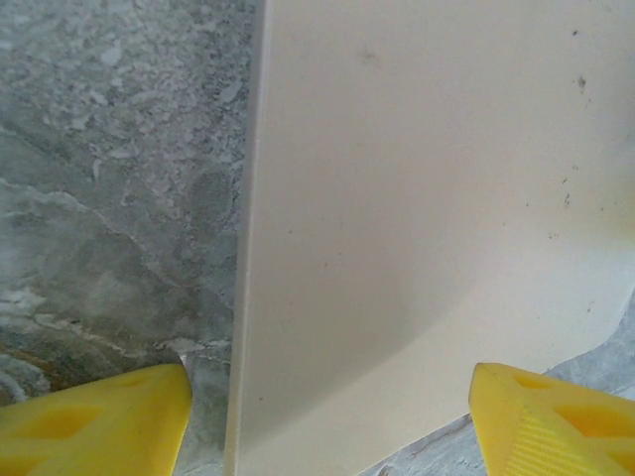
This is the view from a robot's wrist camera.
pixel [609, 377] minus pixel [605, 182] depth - 7.7 centimeters.
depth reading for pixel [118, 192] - 7.6 centimeters.
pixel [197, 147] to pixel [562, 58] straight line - 12.1 centimeters.
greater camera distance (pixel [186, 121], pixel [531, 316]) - Pixel [531, 316].
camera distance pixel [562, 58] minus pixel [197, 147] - 4.5 centimeters.
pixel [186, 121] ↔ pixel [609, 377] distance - 28.6 centimeters.
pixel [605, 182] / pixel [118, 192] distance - 18.4 centimeters.
